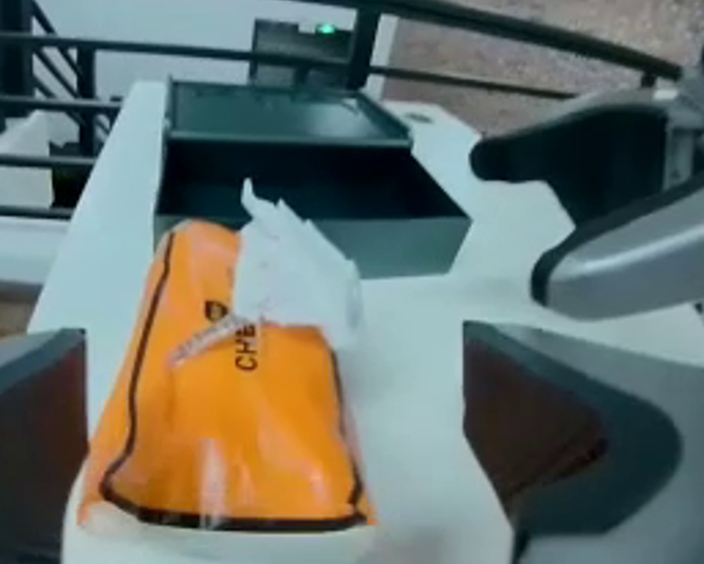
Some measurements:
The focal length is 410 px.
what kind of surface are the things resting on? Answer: they're on a plain white tabletop.
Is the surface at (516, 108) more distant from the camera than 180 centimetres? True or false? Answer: True.
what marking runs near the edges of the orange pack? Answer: a dark line runs along near its edges.
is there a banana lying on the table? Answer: no, there isn't one
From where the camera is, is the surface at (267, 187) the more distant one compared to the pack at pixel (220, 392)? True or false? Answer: True.
